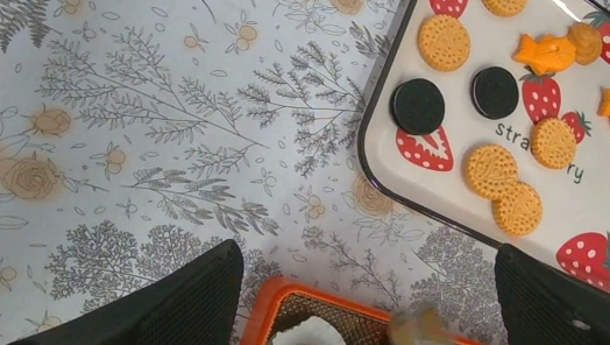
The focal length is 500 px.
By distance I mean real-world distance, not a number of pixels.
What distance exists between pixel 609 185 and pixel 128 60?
17.40 inches

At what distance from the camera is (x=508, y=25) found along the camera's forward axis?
445 mm

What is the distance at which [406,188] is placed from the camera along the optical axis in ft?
1.342

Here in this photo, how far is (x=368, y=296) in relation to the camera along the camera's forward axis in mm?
396

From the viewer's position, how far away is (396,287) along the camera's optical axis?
40.2 cm

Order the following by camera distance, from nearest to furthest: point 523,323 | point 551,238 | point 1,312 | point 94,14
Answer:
point 523,323 → point 1,312 → point 94,14 → point 551,238

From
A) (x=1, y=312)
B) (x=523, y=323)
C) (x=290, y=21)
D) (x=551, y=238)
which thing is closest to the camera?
(x=523, y=323)

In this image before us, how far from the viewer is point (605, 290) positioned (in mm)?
439

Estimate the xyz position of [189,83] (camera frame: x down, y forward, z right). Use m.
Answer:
(-0.064, 0.378, -0.081)

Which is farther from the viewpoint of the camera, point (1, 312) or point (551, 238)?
point (551, 238)

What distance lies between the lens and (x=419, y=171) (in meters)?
0.412

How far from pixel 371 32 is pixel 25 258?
298 millimetres

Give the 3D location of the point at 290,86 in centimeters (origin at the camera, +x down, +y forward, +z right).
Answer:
(-6.6, 39.5, -1.0)

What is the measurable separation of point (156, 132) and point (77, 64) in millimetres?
66

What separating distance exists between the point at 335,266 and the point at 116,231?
6.21 inches

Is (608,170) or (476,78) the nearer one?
(476,78)

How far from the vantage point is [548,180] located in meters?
0.443

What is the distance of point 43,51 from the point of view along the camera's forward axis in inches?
14.10

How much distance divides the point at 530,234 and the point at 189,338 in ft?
1.309

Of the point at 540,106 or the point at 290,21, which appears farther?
the point at 540,106

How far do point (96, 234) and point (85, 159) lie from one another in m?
0.051

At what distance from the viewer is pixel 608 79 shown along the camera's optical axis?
469 millimetres

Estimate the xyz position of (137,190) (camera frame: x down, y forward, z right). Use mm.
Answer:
(13, 364, -113)
